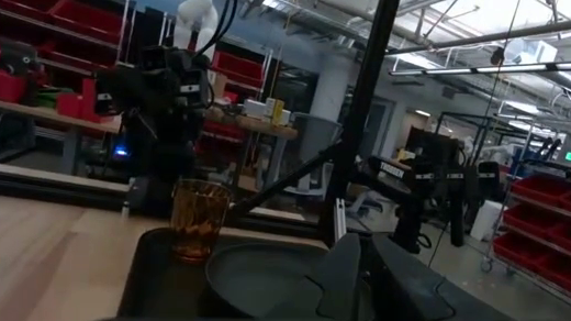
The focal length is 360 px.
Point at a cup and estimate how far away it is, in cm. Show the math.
Location: (201, 196)
Opposite edges: (172, 217), (220, 226)
Apparent size = sqrt((220 - 172)^2 + (226 - 217)^2) = 49 px
Actual size ≈ 7.4 cm
Depth = focal length * actual size / apparent size = 360 * 7.4 / 49 = 54.4 cm
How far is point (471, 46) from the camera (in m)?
4.741
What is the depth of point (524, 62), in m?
4.632
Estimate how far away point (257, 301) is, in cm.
47.4
